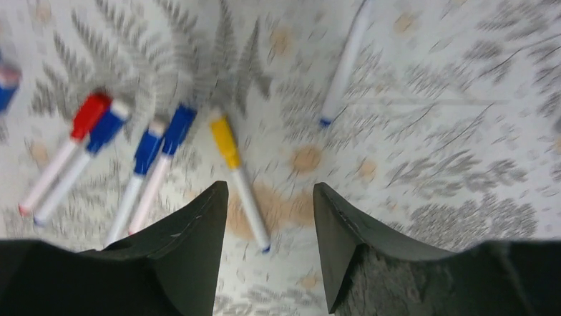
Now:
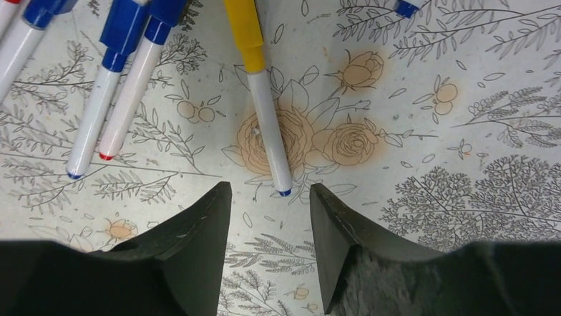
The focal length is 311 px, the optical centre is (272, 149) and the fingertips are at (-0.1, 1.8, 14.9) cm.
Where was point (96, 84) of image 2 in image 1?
[129, 184]
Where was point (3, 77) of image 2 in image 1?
[67, 188]
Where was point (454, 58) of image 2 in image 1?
[365, 146]
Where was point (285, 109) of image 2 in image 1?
[258, 190]
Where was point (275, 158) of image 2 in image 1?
[254, 225]
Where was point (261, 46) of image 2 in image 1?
[236, 151]
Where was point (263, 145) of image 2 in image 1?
[246, 216]
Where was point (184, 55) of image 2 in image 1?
[186, 162]
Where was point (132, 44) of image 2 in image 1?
[153, 157]
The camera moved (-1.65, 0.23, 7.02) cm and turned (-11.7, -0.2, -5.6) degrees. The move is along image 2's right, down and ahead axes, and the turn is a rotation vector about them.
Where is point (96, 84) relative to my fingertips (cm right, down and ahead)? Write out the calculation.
In image 1: (129, 184)
Lens distortion: small
Without the rotation = (129, 184) rotated by (11.7, 0.2, 5.6) degrees = (130, 106)
Shift in x = 130 - 96 = 34 px
Pixels from centre = 130 - 272 = -142 px
Depth = (focal length * move right - pixels from centre * move ahead) / shift = (311 * (-1.65) - (-142) * 7.02) / 34 = (-513.15 - (-996.84)) / 34 = 483.69 / 34 = 14.2 cm
Right of the camera = (x - centre x) * depth / focal length = (96 - 272) * 14.2 / 311 = -8.0 cm
Down from the camera = (y - centre y) * depth / focal length = (84 - 149) * 14.2 / 311 = -3.0 cm
From the fingertips = (right, down, depth) - fingertips = (-8.0, -3.0, 14.2) - (-0.1, 1.8, 14.9) = (-7.9, -4.8, -0.7) cm
Is that point where the fingertips would close? no
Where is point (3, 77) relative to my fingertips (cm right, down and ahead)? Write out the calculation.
In image 1: (67, 188)
Lens distortion: small
Without the rotation = (67, 188) rotated by (11.7, 0.2, 5.6) degrees = (68, 104)
Shift in x = 68 - 3 = 65 px
Pixels from centre = 68 - 272 = -204 px
Depth = (focal length * move right - pixels from centre * move ahead) / shift = (311 * (-1.65) - (-204) * 7.02) / 65 = (-513.15 - (-1432.08)) / 65 = 918.93 / 65 = 14.1 cm
Right of the camera ≈ -12.4 cm
Down from the camera ≈ -3.3 cm
From the fingertips = (right, down, depth) - fingertips = (-12.4, -3.3, 14.1) - (-0.1, 1.8, 14.9) = (-12.3, -5.1, -0.8) cm
Is that point where the fingertips would close? no
